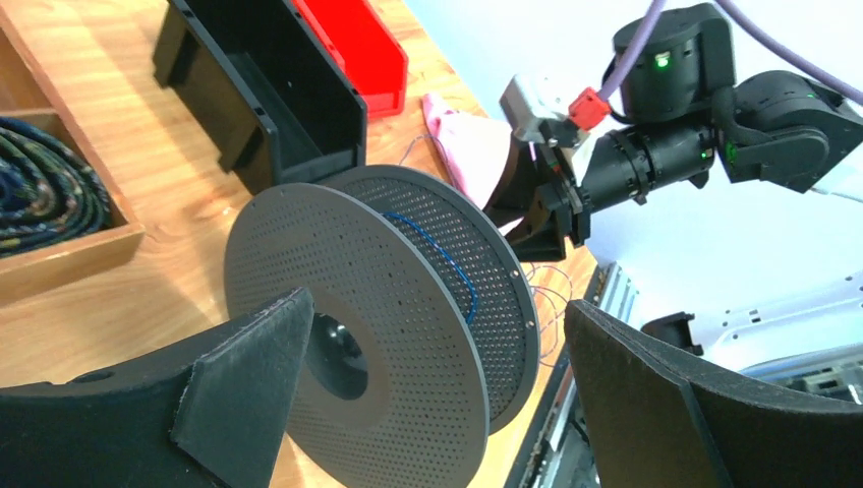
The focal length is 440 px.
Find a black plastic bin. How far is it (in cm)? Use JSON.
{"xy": [241, 46], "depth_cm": 43.2}
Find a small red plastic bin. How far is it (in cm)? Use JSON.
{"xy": [357, 40], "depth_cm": 52.7}
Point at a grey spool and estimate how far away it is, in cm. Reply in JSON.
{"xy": [408, 422], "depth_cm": 21.4}
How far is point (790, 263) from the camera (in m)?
0.717
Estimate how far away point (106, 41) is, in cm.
35.6
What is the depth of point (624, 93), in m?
0.317
